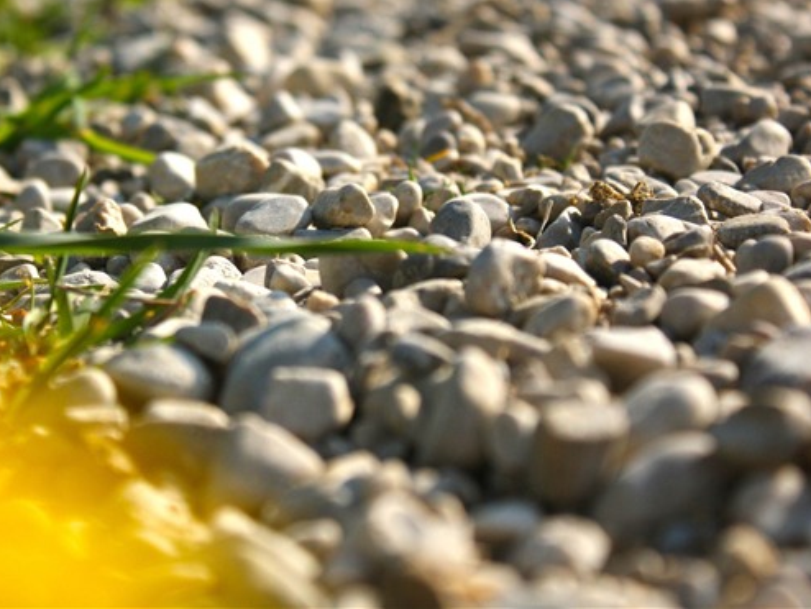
Operator: the depth at the gray stone seen at <664, 488> in m? Tell me briefly.
Robot: The gray stone seen at <664, 488> sits about 0.347 m away.
Operator: Next, the distance between the point at <187, 340> and the gray stone seen at <664, 488>. Give it in m. Tell me briefly.
Robot: I get 0.105 m.
Operator: Judging from the image, how far is the point at <324, 491> from the point at <560, 132> in m? Tell me briefly.
Robot: ~0.236 m
Operator: What distance separates the point at <187, 340> from the camera in m? Tell me briefly.
Robot: That's 0.406 m.
Operator: distance from camera to the point at <516, 386> in m? Tell me briefly.
Robot: 0.382 m or so.
Operator: For this image, determine the depth of the point at <324, 491>. Give it in m. Tell me briefly.
Robot: 0.359 m from the camera.
